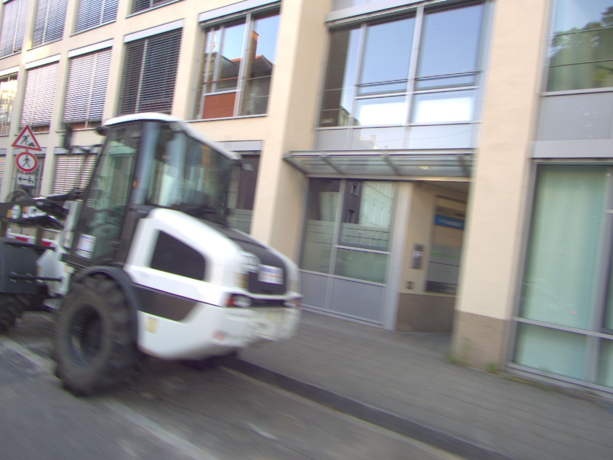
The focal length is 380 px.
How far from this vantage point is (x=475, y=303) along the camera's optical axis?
5.76m

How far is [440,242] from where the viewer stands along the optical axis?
796 centimetres

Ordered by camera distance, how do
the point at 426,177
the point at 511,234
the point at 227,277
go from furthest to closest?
the point at 426,177 → the point at 511,234 → the point at 227,277

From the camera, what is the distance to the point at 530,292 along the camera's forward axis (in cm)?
601

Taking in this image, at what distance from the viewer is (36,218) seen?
189 inches

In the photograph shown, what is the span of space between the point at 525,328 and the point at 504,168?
2417mm

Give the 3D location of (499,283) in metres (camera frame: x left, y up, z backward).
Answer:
(-2.82, -0.75, -5.62)

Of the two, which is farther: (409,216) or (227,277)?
(409,216)

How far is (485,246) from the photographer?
228 inches

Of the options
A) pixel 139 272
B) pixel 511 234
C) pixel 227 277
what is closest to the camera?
pixel 227 277

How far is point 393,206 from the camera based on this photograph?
7.83 m

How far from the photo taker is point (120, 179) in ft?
11.9

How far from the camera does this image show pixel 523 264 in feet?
18.5

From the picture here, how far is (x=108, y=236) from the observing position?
152 inches

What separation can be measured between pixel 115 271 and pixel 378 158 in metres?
5.07

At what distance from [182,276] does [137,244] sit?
541 millimetres

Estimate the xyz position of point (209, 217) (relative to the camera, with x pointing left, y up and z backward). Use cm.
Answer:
(97, 12, -376)

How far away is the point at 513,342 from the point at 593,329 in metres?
0.99

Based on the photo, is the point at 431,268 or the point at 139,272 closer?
the point at 139,272

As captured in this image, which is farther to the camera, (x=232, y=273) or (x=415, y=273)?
(x=415, y=273)

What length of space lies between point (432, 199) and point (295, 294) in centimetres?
495

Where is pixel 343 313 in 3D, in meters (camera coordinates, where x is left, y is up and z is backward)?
(-0.78, -1.72, -8.03)

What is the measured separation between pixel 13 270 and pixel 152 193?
81.7 inches
